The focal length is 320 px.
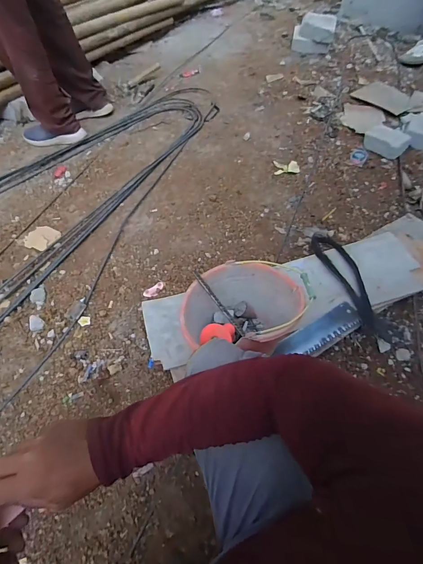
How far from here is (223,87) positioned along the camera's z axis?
1.759 meters

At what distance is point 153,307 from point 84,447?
0.637 metres

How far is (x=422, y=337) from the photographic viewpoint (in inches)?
39.38

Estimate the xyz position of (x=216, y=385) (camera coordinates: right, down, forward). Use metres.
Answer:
(0.007, 0.130, 0.399)

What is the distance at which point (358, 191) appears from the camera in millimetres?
1347

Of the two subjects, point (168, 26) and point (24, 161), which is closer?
point (24, 161)

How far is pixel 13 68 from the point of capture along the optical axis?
119.8 cm

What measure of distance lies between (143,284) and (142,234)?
0.215 m

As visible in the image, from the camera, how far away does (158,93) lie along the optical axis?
67.56 inches

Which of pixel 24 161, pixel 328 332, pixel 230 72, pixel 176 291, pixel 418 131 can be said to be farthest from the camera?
pixel 230 72

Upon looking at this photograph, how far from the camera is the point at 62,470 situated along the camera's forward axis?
343 millimetres

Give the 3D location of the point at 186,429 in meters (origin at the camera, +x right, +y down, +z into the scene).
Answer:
(-0.031, 0.179, 0.384)

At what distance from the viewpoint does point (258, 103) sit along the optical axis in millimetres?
1688

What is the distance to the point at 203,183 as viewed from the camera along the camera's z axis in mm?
1304

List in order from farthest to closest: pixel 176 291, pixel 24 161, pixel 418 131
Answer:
pixel 418 131, pixel 24 161, pixel 176 291

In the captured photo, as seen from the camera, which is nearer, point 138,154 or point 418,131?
point 138,154

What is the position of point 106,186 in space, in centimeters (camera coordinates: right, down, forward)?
(-43.0, -39.3, 129.9)

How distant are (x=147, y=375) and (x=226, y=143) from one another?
107.6 centimetres

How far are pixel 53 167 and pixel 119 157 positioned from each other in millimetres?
282

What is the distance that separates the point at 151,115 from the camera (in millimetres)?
1543

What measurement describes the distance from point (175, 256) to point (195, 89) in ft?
3.767

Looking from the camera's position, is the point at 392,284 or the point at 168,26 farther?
the point at 168,26

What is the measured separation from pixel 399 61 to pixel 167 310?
7.395 feet
